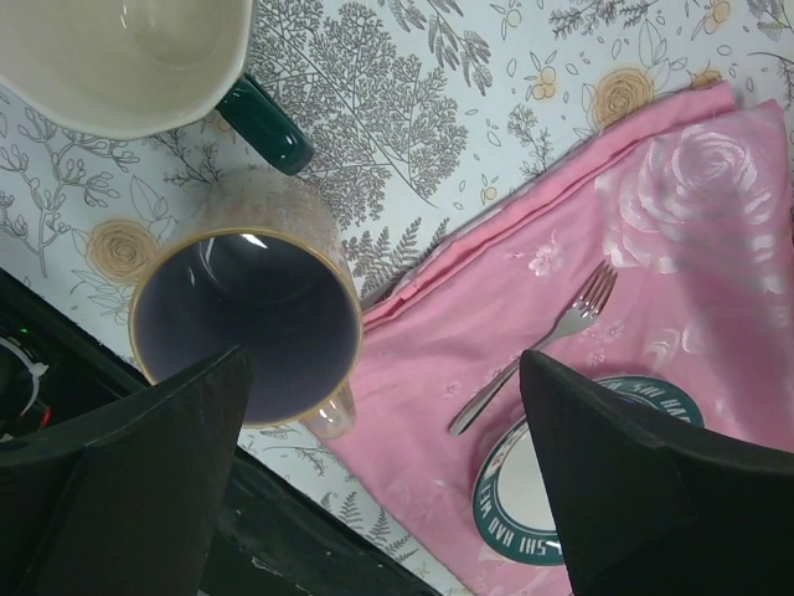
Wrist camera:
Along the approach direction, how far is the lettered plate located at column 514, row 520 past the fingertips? 4.0 cm
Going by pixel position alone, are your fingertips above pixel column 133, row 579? yes
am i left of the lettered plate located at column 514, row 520 yes
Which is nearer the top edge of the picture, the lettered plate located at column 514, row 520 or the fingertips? the fingertips
